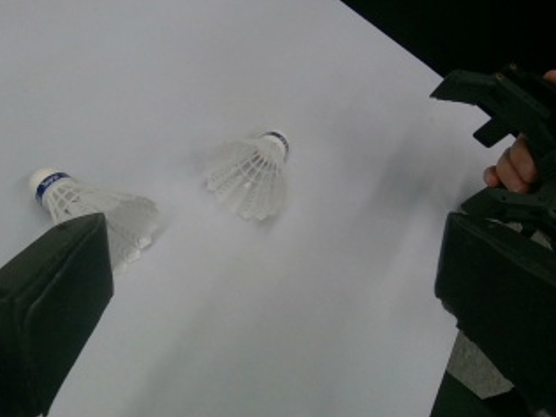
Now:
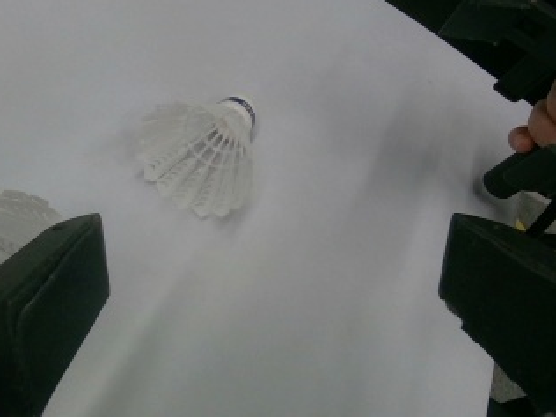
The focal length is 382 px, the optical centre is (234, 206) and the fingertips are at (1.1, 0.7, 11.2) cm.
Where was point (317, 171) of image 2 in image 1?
[333, 189]
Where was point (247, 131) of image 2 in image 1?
[282, 157]
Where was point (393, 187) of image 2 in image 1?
[391, 205]
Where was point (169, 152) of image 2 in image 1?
[225, 170]
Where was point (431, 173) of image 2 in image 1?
[423, 196]
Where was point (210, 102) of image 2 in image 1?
[256, 136]
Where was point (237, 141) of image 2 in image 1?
[274, 164]
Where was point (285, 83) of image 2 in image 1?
[313, 119]
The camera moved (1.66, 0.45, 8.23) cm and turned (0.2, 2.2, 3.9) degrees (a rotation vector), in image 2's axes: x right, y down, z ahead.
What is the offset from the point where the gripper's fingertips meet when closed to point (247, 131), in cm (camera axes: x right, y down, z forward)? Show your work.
Same point in image 1: (282, 157)
Lens distortion: small
With the camera's turn undone = (282, 157) rotated by (-0.2, -2.2, -3.9) degrees = (264, 156)
Disparity in y = 156 - 131 = 25 px
Pixels from centre = 156 - 206 = -50 px
Depth = (focal length * move down - pixels from centre * move ahead) / disparity = (382 * 0.45 - (-50) * 8.23) / 25 = (171.9 - (-411.5)) / 25 = 583.4 / 25 = 23.3 cm
Right of the camera = (x - centre x) * depth / focal length = (247 - 234) * 23.3 / 382 = 0.8 cm
Down from the camera = (y - centre y) * depth / focal length = (131 - 206) * 23.3 / 382 = -4.6 cm
From the fingertips = (right, down, depth) - fingertips = (0.8, -4.6, 23.3) - (1.1, 0.7, 11.2) = (-0.3, -5.3, 12.1) cm
Between the fingers? no
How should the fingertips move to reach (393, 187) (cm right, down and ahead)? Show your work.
Same point in image 1: (391, 205)
Lens distortion: small
With the camera's turn undone = (391, 205) rotated by (-0.2, -2.2, -3.9) degrees = (374, 196)
Disparity in x = 374 - 393 = -19 px
Pixels from centre = 374 - 234 = 140 px
Depth = (focal length * move right - pixels from centre * move ahead) / disparity = (382 * 1.66 - 140 * 8.23) / (-19) = (634.12 - 1152.2) / (-19) = -518.08 / (-19) = 27.3 cm
Right of the camera = (x - centre x) * depth / focal length = (393 - 234) * 27.3 / 382 = 11.4 cm
Down from the camera = (y - centre y) * depth / focal length = (187 - 206) * 27.3 / 382 = -1.4 cm
From the fingertips = (right, down, depth) - fingertips = (11.4, -1.4, 27.3) - (1.1, 0.7, 11.2) = (10.3, -2.1, 16.1) cm
Between the fingers? no
